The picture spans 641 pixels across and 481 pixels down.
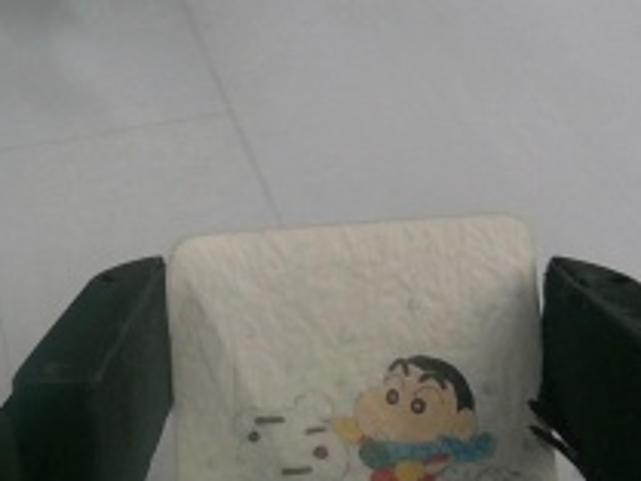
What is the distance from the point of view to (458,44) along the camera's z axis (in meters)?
0.303

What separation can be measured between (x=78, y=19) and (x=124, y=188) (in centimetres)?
9.2

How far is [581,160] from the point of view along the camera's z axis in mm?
272

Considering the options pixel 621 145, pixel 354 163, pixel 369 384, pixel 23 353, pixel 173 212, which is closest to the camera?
pixel 369 384

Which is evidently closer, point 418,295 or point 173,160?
point 418,295

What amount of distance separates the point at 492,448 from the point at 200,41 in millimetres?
231

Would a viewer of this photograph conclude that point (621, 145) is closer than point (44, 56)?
No

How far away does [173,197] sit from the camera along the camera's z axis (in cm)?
22.7

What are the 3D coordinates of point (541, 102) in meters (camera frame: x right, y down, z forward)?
(0.093, -0.058, 0.289)

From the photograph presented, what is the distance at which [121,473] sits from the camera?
7.0 cm

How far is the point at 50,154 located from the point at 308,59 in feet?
0.366

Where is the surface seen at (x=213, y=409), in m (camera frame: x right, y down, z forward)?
(-0.014, 0.022, 0.086)

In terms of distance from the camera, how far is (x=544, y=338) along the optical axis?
3.49 inches

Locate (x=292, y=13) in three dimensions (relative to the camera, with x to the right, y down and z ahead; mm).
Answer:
(-12, -99, 297)

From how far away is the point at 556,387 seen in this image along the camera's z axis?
85 millimetres

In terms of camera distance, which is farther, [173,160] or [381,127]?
[381,127]

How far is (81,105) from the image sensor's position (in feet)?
0.803

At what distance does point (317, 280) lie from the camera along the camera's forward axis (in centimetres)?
9.0

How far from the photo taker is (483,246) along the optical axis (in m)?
0.091

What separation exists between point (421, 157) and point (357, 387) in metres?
0.182

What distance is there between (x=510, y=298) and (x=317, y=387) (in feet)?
0.093

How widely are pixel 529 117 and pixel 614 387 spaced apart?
0.224 m

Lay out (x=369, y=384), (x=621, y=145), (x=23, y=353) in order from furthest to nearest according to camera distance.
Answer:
1. (x=621, y=145)
2. (x=23, y=353)
3. (x=369, y=384)
